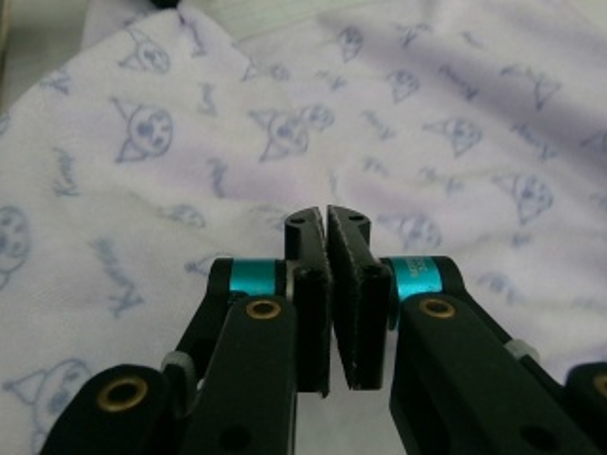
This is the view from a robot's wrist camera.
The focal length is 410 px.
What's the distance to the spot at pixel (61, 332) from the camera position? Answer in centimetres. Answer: 14.0 cm
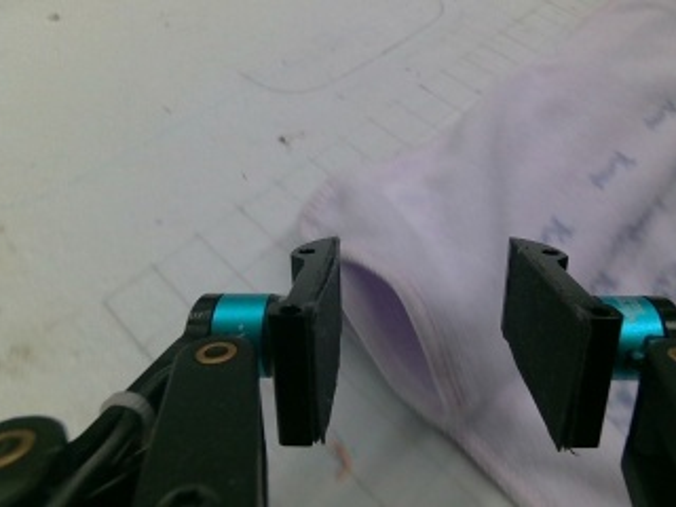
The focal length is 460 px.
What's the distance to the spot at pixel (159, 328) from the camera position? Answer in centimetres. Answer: 16.0 cm
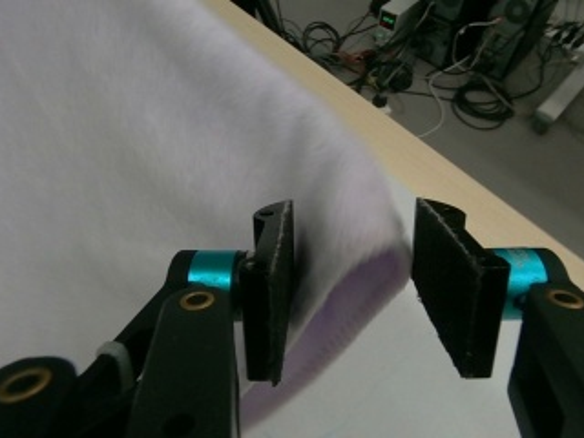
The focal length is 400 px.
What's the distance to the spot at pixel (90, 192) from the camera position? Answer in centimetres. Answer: 25.5 cm
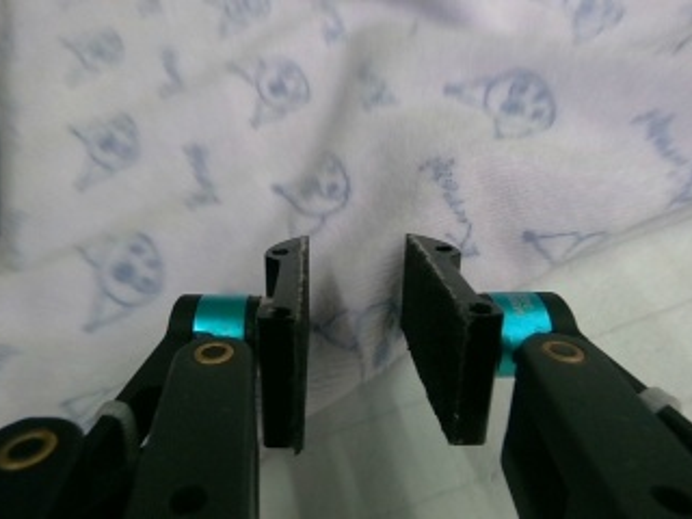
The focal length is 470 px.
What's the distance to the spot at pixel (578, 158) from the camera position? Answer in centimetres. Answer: 13.9 cm
